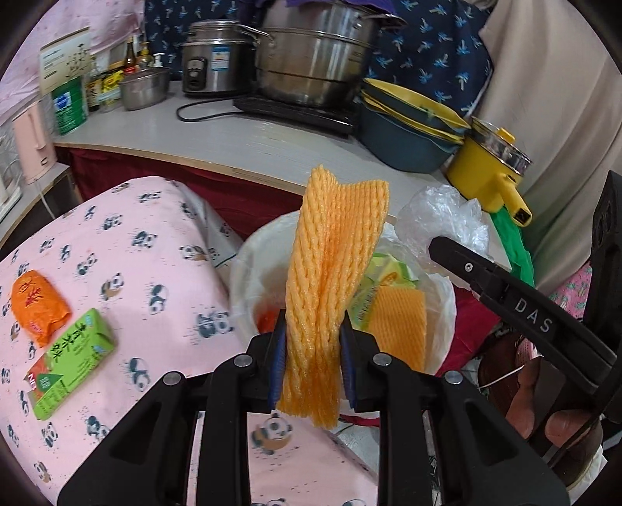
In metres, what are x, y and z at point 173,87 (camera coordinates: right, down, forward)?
(-0.545, -0.651, 0.661)

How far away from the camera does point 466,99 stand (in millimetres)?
478

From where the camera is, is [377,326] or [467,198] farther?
[467,198]

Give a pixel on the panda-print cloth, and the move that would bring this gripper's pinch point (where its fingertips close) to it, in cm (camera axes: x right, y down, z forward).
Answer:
(128, 249), offset (-22.6, -3.9, 10.2)

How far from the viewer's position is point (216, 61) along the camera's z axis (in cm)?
45.9

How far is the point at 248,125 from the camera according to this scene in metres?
0.438

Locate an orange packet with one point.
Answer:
(36, 307)

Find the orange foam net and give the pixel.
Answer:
(333, 264)

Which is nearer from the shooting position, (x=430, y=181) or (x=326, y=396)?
(x=326, y=396)

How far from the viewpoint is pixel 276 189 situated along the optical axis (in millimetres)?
343

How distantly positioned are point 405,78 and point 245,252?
747 millimetres

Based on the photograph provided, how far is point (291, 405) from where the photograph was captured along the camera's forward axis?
0.091 m

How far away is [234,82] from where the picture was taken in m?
0.542

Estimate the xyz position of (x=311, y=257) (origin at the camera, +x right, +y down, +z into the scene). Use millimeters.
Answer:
(0, 2, 118)

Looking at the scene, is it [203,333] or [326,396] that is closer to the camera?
[326,396]

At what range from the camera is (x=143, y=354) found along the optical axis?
0.551 feet

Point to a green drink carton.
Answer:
[70,362]

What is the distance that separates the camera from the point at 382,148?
0.412 meters

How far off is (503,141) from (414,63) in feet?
1.414

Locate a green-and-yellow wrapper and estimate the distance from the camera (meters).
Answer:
(372, 296), 0.277 meters

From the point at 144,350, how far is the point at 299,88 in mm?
521

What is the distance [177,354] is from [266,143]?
1.194ft
